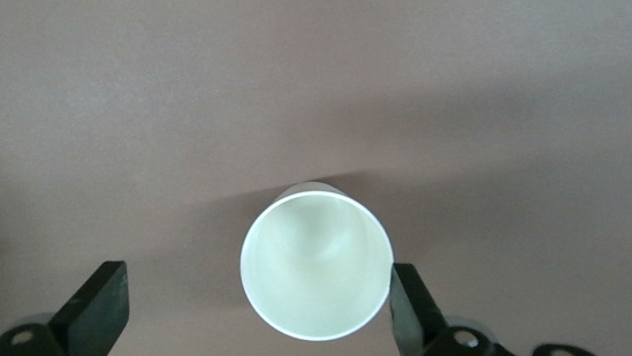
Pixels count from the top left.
Estimate how far the cup at (317, 270) sits to the left or right of the gripper tips.

0.030 metres right

Estimate depth: the cup at (317, 270).

0.294 metres

